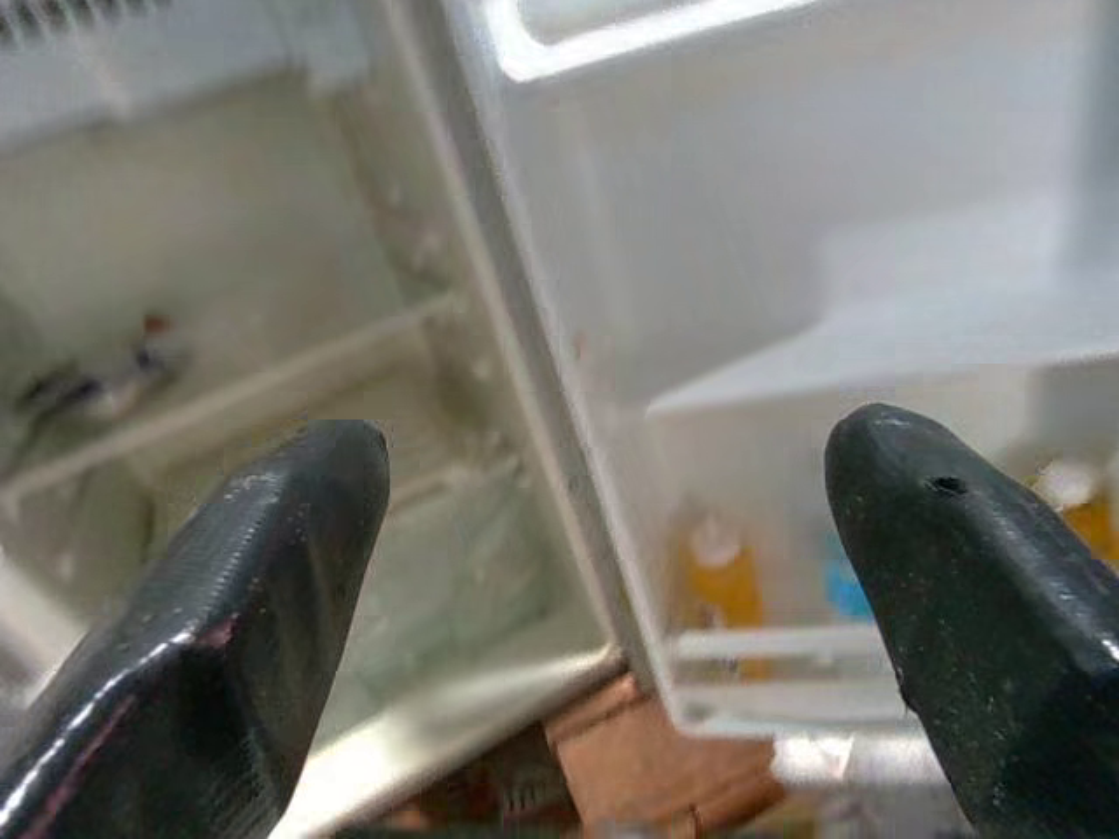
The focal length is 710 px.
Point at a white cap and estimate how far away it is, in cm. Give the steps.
Position in the image: (712, 542)
Edges: (697, 563), (730, 526)
Size in the image = sqrt((730 - 697)^2 + (563 - 526)^2) = 50 px
Real size ≈ 3.7 cm
Depth = focal length * real size / size in the image = 710 * 3.7 / 50 = 52.5 cm
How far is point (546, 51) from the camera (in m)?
0.321
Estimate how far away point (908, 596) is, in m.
0.079
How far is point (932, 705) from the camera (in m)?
0.076
